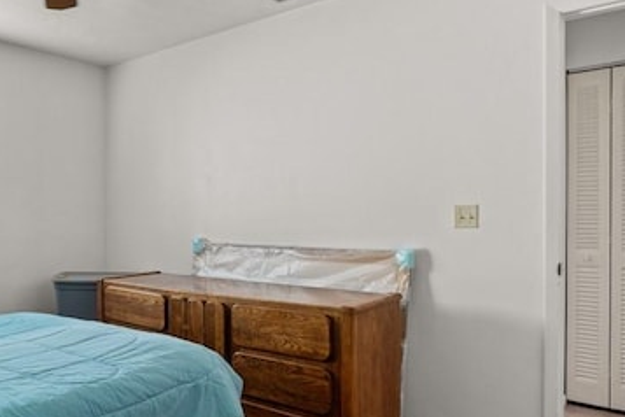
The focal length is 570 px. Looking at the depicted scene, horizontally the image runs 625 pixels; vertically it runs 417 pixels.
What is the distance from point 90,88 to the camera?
4623mm

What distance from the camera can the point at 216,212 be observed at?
397 centimetres

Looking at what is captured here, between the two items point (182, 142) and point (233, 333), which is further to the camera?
point (182, 142)

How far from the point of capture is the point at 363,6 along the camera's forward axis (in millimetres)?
3293

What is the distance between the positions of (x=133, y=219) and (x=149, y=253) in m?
0.33

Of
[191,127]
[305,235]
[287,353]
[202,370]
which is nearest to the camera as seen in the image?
[202,370]

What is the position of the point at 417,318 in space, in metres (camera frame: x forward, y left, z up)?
(3.07, -0.55, -0.59)

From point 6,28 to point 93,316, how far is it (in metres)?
2.05

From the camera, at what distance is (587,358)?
3713 mm

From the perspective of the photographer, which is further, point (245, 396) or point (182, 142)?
point (182, 142)

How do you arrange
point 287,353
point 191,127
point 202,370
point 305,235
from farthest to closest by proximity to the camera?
1. point 191,127
2. point 305,235
3. point 287,353
4. point 202,370

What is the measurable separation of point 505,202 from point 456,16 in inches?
38.4

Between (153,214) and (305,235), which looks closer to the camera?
(305,235)

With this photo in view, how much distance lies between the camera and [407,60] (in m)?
3.14

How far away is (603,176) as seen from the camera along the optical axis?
369 cm

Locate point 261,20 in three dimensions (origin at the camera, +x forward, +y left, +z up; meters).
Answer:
(3.72, 0.34, 1.21)

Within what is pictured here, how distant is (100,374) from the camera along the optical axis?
1.72m

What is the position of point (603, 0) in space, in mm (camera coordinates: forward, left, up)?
(2654, -1252, 896)

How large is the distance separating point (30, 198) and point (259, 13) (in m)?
2.22

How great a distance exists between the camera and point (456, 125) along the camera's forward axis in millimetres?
2985

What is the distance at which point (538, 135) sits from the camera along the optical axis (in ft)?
9.04

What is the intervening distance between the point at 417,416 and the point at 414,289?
683 mm

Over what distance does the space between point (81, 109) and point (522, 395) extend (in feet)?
12.5
